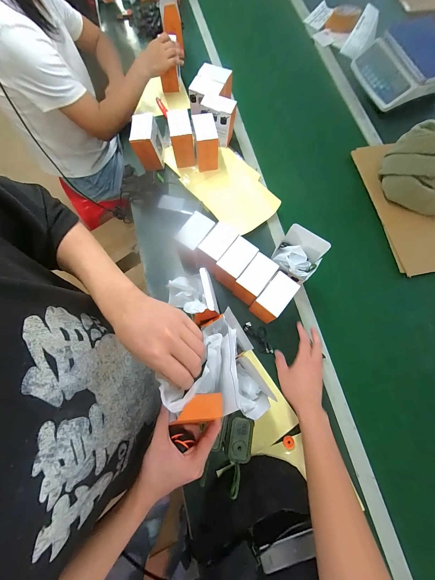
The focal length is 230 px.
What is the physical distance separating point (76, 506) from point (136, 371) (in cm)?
13.6

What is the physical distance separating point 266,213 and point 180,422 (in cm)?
59.7

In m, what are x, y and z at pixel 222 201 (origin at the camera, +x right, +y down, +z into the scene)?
(0.015, -0.276, 0.719)

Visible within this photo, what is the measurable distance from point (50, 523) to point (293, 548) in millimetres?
541

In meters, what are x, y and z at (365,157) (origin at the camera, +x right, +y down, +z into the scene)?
(0.502, -0.452, 0.784)

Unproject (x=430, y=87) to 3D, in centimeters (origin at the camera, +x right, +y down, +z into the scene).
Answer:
(72.4, -68.7, 78.2)

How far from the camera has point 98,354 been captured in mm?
260

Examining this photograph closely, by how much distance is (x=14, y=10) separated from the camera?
1.731ft

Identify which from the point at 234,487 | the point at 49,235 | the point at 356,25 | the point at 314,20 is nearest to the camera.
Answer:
the point at 49,235

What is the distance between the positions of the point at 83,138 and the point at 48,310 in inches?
34.11

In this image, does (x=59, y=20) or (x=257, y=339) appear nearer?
(x=257, y=339)

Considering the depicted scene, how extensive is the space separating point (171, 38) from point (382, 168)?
805 millimetres

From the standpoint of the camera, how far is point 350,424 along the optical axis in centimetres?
55.7

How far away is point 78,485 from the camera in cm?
19.8

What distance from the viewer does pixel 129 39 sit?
1001mm

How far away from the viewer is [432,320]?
704 mm

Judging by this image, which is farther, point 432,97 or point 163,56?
point 432,97

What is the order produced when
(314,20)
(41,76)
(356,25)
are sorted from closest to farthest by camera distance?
1. (41,76)
2. (356,25)
3. (314,20)

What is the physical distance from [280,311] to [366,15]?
48.46 inches

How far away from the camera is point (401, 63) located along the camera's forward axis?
77.7cm

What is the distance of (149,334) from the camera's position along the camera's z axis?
0.785 feet

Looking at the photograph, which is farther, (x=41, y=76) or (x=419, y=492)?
(x=419, y=492)

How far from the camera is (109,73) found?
820mm
